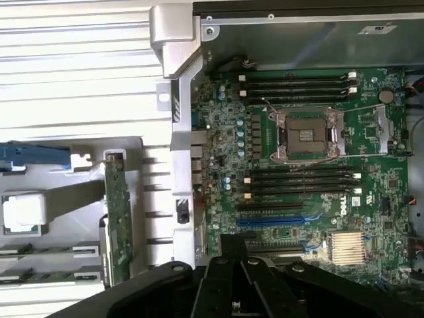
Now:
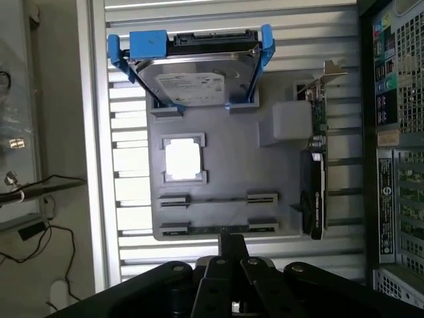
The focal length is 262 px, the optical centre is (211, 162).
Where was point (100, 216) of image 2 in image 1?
out of view
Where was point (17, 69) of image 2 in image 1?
out of view
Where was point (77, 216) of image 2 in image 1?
hidden
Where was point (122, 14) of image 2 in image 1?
out of view
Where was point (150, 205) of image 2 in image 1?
out of view
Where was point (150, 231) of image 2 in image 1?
out of view
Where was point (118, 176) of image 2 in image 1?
out of view
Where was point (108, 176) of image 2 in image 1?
out of view
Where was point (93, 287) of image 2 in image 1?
hidden
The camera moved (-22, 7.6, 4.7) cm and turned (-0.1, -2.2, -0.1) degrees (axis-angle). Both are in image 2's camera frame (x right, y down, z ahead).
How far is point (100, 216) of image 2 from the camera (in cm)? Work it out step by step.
Same point in image 1: out of view, so can't triangulate
Depth ≈ 34.9 cm
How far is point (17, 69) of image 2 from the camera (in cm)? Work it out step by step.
Same point in image 1: out of view, so can't triangulate
Depth ≈ 108.9 cm
